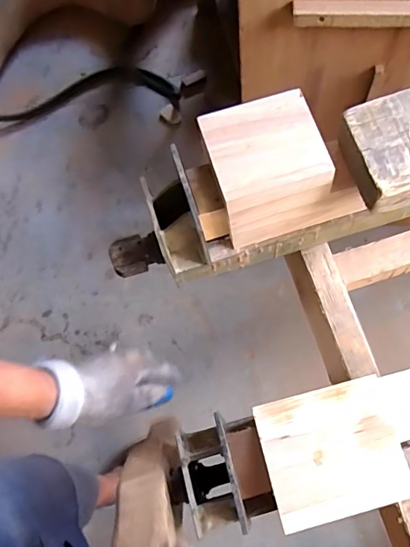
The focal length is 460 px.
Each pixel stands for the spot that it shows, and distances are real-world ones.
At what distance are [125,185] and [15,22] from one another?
2.688ft

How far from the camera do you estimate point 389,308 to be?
4.209 ft

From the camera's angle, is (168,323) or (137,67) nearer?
(168,323)

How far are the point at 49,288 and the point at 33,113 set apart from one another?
599mm

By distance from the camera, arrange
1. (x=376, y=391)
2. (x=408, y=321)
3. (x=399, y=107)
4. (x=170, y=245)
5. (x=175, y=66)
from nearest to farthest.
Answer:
(x=376, y=391) < (x=399, y=107) < (x=170, y=245) < (x=408, y=321) < (x=175, y=66)

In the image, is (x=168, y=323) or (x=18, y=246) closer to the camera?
(x=168, y=323)

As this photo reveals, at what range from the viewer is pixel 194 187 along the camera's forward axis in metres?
0.526

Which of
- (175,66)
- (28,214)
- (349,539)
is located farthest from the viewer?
(175,66)

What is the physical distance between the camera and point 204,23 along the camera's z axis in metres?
1.829

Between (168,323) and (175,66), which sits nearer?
(168,323)

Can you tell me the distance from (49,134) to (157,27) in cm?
58.7

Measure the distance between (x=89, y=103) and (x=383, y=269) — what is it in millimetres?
1399

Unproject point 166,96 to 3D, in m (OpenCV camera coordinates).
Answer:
(-0.113, -0.581, 1.681)

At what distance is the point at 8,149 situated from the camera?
68.14 inches

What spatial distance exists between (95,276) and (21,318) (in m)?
0.246

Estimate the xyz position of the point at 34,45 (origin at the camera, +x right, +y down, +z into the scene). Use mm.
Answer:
(-590, -799, 1872)

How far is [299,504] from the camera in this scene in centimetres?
36.3

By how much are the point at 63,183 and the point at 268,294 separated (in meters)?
0.760

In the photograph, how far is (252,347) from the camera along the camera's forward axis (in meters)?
1.348

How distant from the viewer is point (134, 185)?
159.4 centimetres

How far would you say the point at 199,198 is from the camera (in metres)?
0.524

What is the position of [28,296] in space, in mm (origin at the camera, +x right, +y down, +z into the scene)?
(-551, 86, 1572)

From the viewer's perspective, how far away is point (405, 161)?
0.462 m
